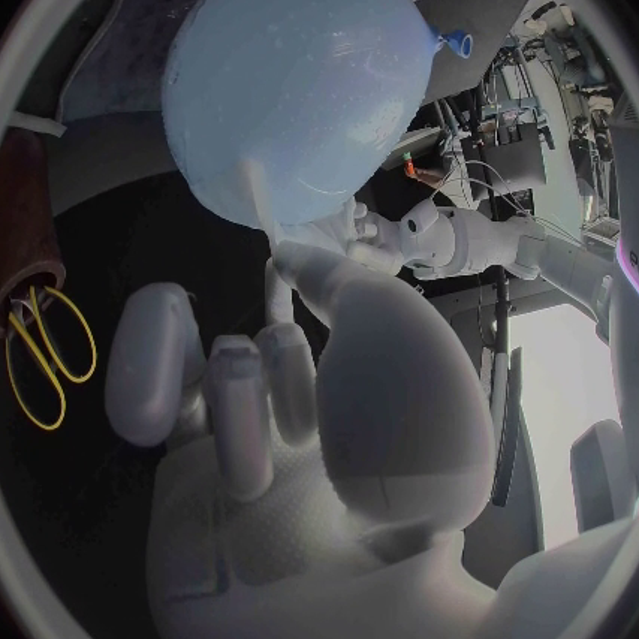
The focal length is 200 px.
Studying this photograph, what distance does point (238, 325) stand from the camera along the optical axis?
65.4cm

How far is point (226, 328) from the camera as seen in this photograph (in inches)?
24.20

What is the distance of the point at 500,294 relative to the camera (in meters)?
0.53

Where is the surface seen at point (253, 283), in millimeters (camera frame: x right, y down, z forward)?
(-245, -107, 721)

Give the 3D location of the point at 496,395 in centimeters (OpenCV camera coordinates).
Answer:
(50.7, 17.8, 42.9)

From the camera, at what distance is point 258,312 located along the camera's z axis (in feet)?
2.39

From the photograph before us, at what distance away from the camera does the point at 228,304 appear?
24.68 inches

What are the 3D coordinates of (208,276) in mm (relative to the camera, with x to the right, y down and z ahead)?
(-349, -109, 572)

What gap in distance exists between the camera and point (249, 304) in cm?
69.7

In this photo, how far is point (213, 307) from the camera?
58.0 centimetres

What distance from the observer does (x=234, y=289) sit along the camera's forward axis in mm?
650

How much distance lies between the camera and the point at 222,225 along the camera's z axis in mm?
614
